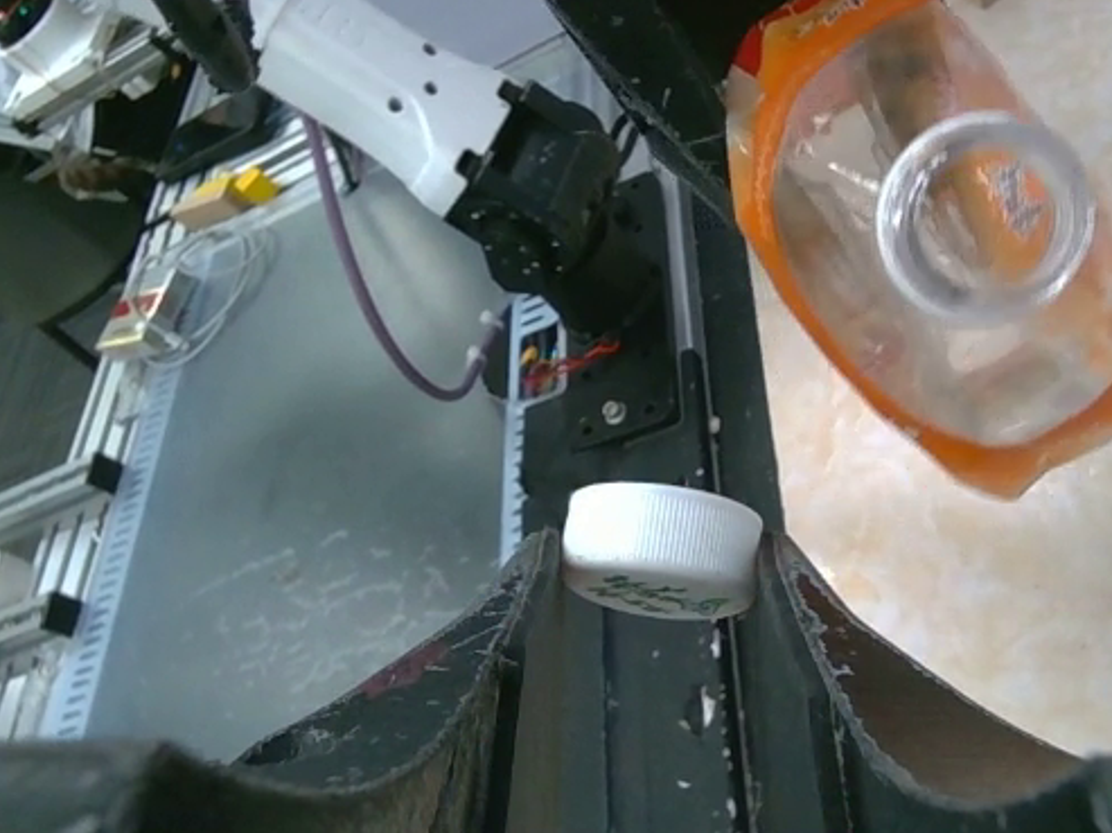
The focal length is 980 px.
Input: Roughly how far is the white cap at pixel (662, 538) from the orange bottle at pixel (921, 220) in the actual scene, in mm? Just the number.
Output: 63
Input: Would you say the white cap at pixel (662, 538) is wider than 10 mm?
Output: yes
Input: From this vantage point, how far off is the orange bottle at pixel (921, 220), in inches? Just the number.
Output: 5.9
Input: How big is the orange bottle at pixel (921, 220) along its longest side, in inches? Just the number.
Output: 4.3
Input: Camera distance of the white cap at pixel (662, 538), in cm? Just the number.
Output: 13.2
